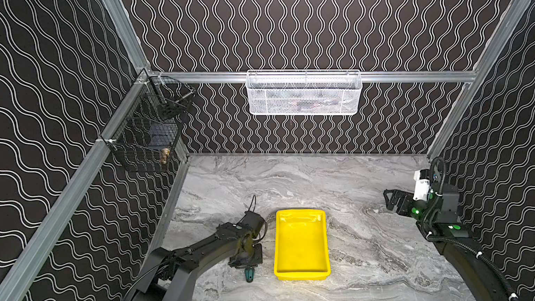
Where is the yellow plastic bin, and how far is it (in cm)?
(302, 248), 92.7 cm
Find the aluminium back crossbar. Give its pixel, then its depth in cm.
(155, 77), 93.1 cm
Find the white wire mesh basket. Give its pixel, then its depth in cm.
(284, 92), 61.4 cm
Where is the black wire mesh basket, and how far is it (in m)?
(150, 132), 0.925 m
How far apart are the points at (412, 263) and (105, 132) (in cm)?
104.8
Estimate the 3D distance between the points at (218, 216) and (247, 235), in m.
0.392
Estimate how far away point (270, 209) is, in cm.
104.2
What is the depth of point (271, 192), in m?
1.091
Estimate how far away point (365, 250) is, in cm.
93.5
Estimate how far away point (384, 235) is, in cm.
97.3
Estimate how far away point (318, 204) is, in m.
1.058
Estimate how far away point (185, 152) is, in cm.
123.2
